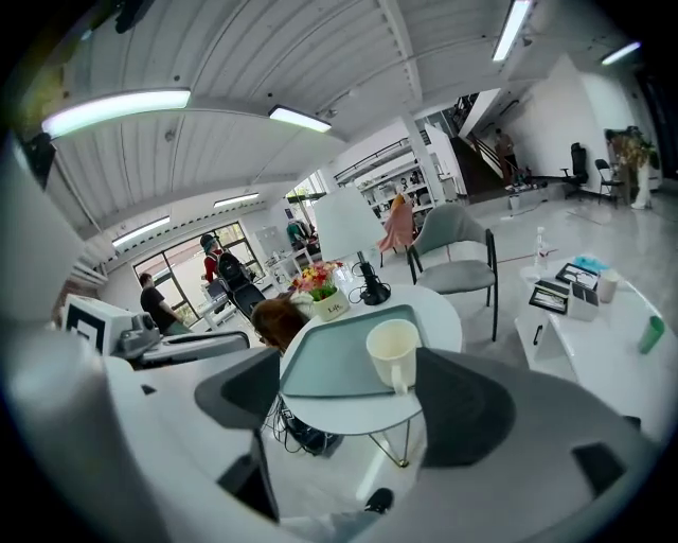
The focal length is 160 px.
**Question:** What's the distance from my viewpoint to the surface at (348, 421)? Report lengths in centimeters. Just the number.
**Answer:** 20.9

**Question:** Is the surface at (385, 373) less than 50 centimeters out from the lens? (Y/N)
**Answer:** Y

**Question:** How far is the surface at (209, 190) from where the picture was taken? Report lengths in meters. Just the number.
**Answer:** 2.380

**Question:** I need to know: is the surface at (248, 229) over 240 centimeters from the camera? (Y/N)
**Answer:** Y

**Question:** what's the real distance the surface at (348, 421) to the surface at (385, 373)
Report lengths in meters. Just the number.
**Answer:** 0.108

